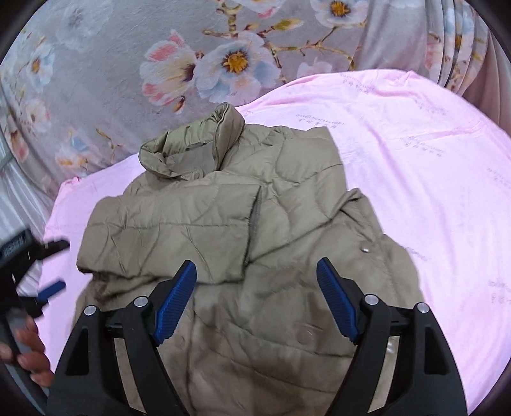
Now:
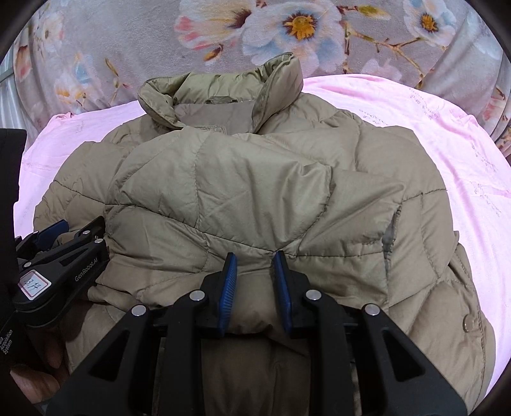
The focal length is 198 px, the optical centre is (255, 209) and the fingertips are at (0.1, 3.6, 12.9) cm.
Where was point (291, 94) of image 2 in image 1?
[234, 133]
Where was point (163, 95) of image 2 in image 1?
[155, 154]
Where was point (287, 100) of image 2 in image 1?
[234, 138]
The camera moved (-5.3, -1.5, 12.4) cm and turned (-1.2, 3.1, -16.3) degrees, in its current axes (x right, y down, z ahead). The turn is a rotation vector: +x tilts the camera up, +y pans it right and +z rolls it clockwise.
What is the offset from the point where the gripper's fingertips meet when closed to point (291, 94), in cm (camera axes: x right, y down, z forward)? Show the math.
In image 1: (234, 133)
Lens distortion: too large to triangulate
Depth ≈ 19.4 cm
Right of the camera ≈ 4.1 cm
Down from the camera ≈ -13.0 cm
From the fingertips = (right, down, depth) - fingertips = (4.1, -13.0, 19.4) - (0.1, 3.6, 12.9) = (4.0, -16.6, 6.5) cm
Between the fingers? no
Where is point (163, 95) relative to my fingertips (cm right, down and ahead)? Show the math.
In image 1: (155, 154)
Lens distortion: too large to triangulate
Depth ≈ 22.2 cm
Right of the camera ≈ -12.9 cm
Down from the camera ≈ -16.0 cm
From the fingertips = (right, down, depth) - fingertips = (-12.9, -16.0, 22.2) - (0.1, 3.6, 12.9) = (-13.0, -19.6, 9.3) cm
Between the fingers? no
